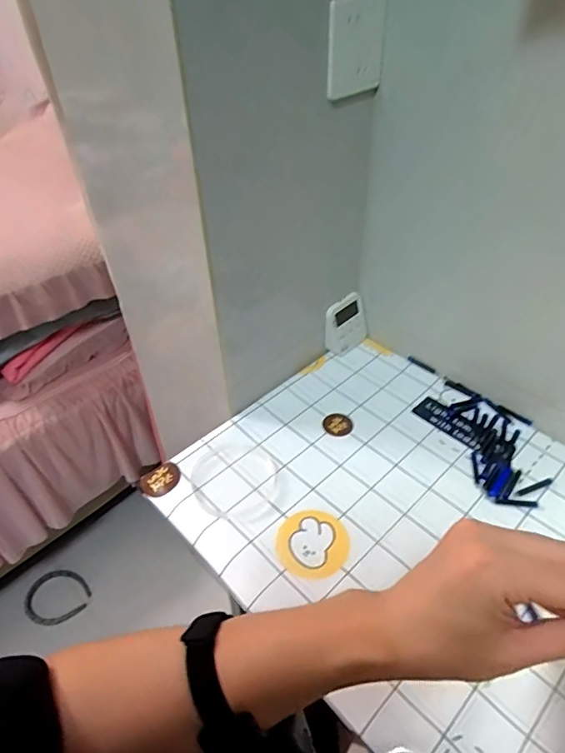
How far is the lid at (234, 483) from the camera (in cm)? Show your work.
Opposite edges: (190, 482), (278, 482)
Physical span ≈ 10.5 cm
Span in the image = 278 - 190 = 88 px
Focal length ≈ 490 px
Distance = focal length * physical span / span in the image = 490 * 10.5 / 88 = 58.5 cm
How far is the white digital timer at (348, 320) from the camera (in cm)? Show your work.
Opposite edges: (347, 295), (347, 352)
Physical span ≈ 8.9 cm
Span in the image = 352 - 295 = 57 px
Distance = focal length * physical span / span in the image = 490 * 8.9 / 57 = 76.5 cm
